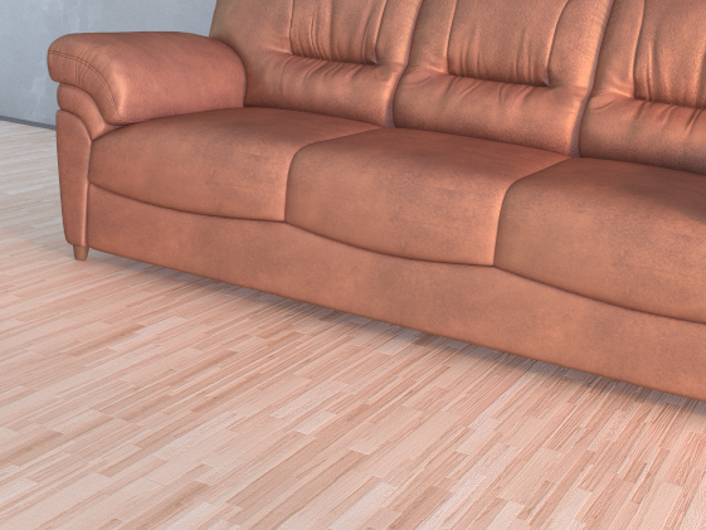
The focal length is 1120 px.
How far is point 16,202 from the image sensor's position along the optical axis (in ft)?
12.6

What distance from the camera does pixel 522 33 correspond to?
321 cm

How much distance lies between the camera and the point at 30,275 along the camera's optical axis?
119 inches

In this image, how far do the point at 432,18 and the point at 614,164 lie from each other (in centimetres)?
74

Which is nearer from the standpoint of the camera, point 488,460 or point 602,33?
point 488,460

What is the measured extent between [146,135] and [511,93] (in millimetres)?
1034

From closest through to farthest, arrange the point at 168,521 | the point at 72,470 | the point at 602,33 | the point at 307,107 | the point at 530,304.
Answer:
the point at 168,521, the point at 72,470, the point at 530,304, the point at 602,33, the point at 307,107

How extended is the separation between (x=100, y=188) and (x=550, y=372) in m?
1.33

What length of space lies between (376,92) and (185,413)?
141cm

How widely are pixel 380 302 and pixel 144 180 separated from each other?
0.74m

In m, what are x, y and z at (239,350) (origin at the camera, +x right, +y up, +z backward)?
(-0.27, -0.20, -2.63)

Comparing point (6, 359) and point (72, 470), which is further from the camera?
point (6, 359)

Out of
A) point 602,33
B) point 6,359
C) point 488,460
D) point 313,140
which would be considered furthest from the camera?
point 602,33

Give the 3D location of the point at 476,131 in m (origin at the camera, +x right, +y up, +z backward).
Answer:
(0.35, 0.38, -3.19)

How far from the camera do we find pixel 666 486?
2.18m

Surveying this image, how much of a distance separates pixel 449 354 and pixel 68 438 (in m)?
1.04

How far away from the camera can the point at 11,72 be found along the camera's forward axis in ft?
17.7

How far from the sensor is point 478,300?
2667mm

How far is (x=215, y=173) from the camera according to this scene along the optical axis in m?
2.89

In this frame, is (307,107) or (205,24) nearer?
(307,107)

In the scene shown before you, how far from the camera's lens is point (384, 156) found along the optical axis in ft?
9.07

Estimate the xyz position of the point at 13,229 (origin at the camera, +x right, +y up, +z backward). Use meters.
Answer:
(-1.08, 0.11, -3.47)

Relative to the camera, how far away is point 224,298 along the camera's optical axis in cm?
301
